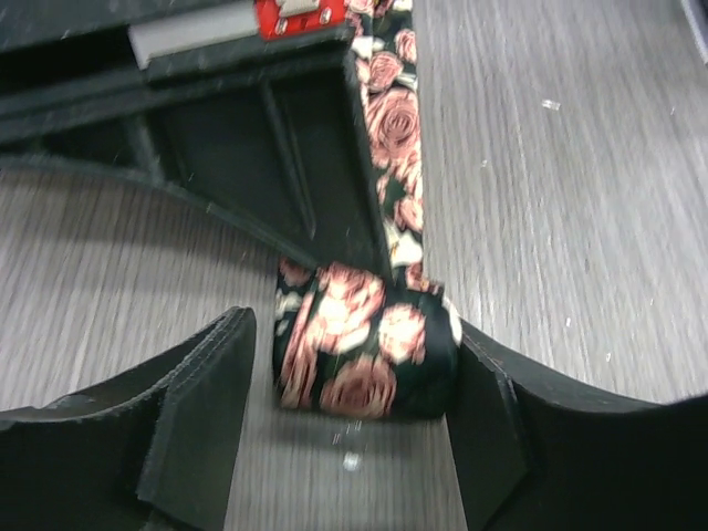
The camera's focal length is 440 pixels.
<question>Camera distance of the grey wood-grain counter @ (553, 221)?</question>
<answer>About 7.1 inches.</answer>
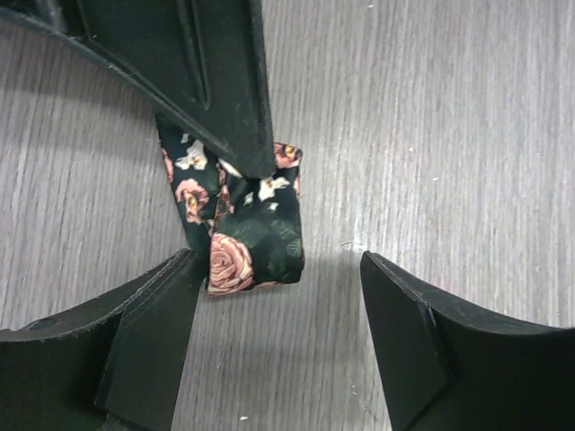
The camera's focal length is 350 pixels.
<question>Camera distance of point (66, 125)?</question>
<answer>About 6.1 inches.</answer>
